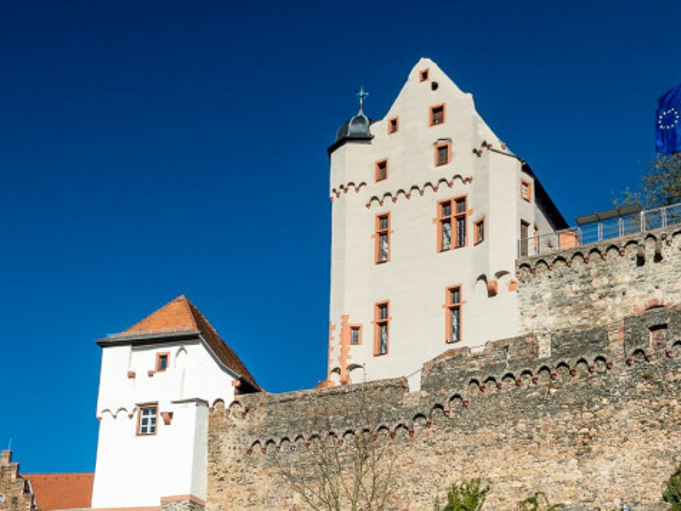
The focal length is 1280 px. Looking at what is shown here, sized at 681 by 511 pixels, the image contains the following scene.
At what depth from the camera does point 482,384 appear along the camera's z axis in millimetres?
41206

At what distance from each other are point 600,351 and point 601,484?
4149mm

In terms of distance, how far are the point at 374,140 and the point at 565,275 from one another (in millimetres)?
10856

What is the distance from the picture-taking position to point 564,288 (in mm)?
44099

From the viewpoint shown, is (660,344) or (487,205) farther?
(487,205)

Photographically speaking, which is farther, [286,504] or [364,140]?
[364,140]

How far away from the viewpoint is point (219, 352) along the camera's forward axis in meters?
47.9

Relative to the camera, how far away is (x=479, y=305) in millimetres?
45531

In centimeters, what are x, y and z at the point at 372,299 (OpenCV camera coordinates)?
(122, 168, 4829)

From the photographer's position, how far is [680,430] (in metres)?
37.0

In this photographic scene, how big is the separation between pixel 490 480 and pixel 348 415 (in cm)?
628

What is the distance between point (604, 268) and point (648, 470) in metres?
8.73

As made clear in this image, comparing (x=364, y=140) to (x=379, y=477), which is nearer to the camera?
(x=379, y=477)

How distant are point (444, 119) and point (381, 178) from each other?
3.37 m

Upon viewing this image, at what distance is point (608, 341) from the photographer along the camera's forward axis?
39.3 metres

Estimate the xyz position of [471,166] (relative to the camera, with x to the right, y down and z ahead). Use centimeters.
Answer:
(494, -334, 4811)

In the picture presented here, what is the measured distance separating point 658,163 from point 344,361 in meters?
18.4

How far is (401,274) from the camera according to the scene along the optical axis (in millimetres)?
48039

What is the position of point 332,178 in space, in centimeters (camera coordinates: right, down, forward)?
(-31, -311, 5157)

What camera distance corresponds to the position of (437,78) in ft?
166

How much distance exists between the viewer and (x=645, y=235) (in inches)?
1689
